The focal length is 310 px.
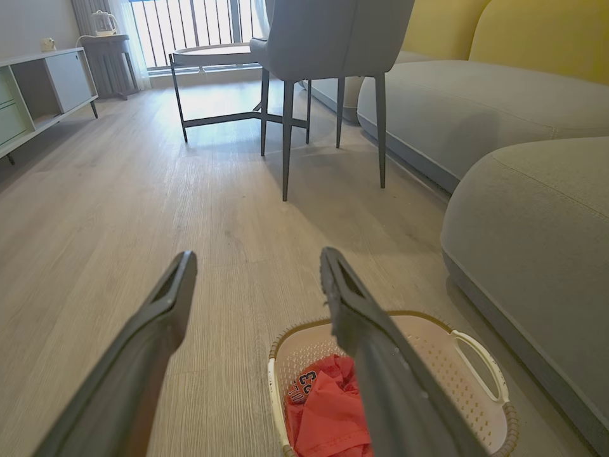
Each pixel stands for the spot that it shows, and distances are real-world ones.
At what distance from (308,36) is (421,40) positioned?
1578mm

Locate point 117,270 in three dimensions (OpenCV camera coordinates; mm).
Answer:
(-538, 121, 838)

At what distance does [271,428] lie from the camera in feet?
1.693

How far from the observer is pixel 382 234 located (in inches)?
38.85

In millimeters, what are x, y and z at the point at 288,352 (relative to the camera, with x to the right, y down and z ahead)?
(-27, 203, 514)

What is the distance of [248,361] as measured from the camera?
24.51 inches

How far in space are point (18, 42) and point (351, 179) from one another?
88.05 inches

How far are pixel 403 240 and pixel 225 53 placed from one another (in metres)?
1.135

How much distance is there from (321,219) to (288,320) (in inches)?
17.04

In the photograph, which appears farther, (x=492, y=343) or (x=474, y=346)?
(x=492, y=343)

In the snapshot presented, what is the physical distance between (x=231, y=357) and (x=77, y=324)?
401 millimetres

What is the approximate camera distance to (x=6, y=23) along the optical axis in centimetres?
156.3

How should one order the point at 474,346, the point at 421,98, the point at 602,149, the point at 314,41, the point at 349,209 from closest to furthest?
the point at 474,346 → the point at 602,149 → the point at 314,41 → the point at 349,209 → the point at 421,98

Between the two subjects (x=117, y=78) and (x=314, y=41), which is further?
(x=117, y=78)

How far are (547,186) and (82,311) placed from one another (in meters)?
0.998

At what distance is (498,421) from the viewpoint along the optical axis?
41.2cm

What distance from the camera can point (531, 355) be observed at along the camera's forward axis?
55.2 centimetres

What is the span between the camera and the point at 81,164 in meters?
1.455

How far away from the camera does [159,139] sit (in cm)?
172.9

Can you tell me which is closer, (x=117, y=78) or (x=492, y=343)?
(x=492, y=343)

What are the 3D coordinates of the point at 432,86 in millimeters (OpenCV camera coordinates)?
(470, -527, 1186)

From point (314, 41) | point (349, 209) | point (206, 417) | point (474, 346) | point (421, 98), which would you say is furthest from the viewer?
point (421, 98)

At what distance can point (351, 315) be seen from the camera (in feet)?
0.277
